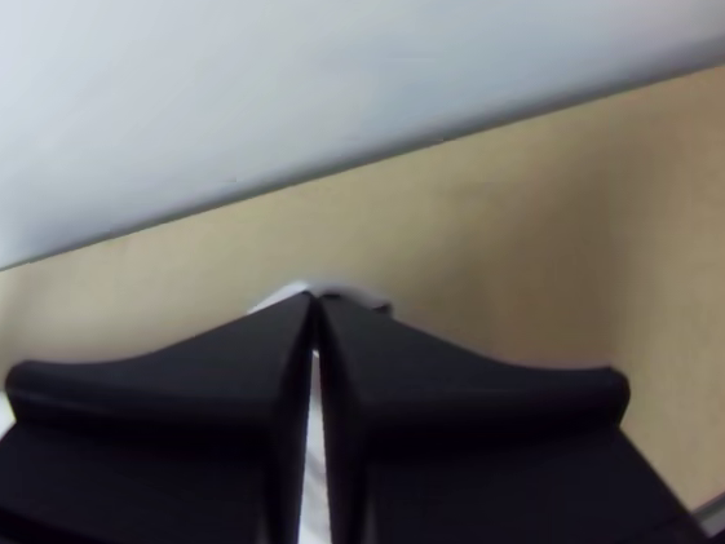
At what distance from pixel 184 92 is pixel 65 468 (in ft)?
0.916

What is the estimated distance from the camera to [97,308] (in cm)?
33.4

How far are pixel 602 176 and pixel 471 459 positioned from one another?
21.0 centimetres

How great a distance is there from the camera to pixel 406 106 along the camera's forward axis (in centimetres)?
28.5

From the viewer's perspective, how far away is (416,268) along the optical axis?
0.767ft

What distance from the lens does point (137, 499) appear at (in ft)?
0.109

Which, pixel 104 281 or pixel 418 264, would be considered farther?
pixel 104 281

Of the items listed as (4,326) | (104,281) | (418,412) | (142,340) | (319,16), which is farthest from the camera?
(4,326)

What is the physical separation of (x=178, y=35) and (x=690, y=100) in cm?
30.9

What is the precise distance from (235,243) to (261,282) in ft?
0.136

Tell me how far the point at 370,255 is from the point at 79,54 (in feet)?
0.739

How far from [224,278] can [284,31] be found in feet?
0.534

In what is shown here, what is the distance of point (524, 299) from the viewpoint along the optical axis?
0.203 metres

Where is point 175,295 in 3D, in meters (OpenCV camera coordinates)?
(-0.133, 0.020, 0.300)

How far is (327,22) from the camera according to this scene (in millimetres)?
221

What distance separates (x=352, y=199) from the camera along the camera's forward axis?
10.59 inches

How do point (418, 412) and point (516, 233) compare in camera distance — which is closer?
point (418, 412)

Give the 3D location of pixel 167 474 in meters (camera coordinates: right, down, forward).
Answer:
(-0.018, 0.021, 0.037)

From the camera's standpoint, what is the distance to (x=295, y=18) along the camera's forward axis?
217 mm

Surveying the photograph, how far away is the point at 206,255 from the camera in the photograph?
0.995 ft

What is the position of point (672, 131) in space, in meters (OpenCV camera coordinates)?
(0.175, -0.067, 0.193)

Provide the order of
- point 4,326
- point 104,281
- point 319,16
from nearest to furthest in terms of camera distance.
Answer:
1. point 319,16
2. point 104,281
3. point 4,326
